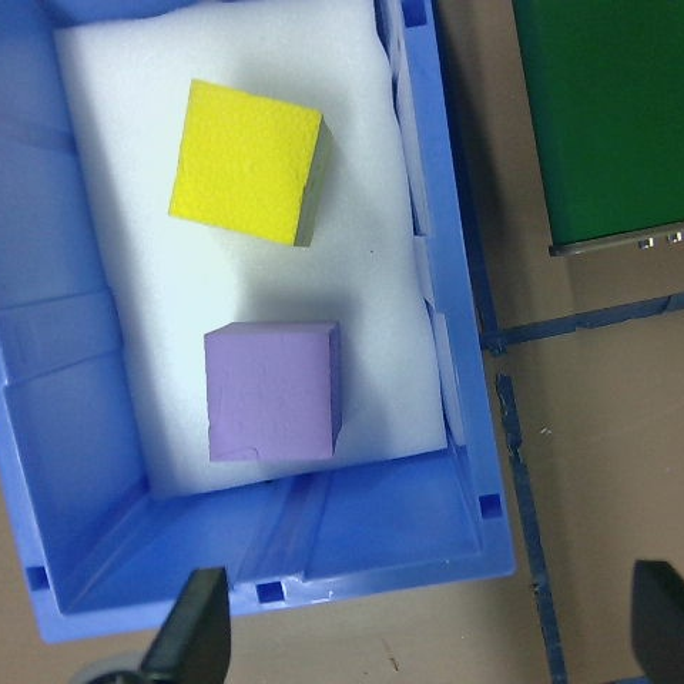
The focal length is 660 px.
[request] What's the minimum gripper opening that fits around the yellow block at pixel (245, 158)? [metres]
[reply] Around 0.059 metres
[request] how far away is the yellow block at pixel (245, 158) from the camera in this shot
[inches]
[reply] Around 11.7 inches
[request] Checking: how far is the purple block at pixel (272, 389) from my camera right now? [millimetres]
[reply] Around 304 millimetres
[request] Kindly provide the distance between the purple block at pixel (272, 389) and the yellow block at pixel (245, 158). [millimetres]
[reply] Around 105 millimetres
